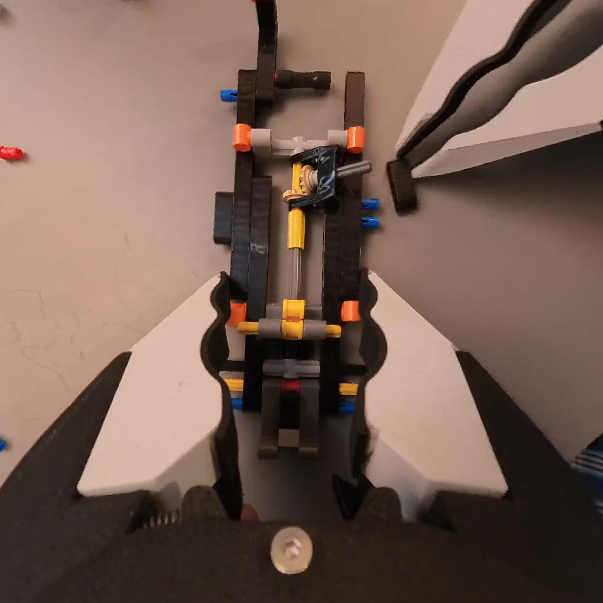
Checking: how far is the red pin seen at x=9, y=153 from the long black lego chassis seen at x=343, y=238?
Options: 48 centimetres | 28 centimetres | 16 centimetres | 84 centimetres
16 centimetres

distance from camera to pixel x=545, y=110?
Options: 3 centimetres | 11 centimetres | 6 centimetres
11 centimetres

In this image, which is closer: pixel x=88, y=443 or the brick seen at x=401, y=187?
Options: pixel x=88, y=443 | the brick seen at x=401, y=187
pixel x=88, y=443

need distance pixel x=88, y=443 to pixel x=186, y=31
Options: 29 centimetres | 19 centimetres
19 centimetres

Range to pixel x=597, y=223?
Options: 16 centimetres | 9 centimetres | 5 centimetres
16 centimetres

what is distance between the brick seen at x=401, y=187 and pixel x=561, y=156
Options: 7 centimetres | 14 centimetres | 2 centimetres | 4 centimetres
7 centimetres

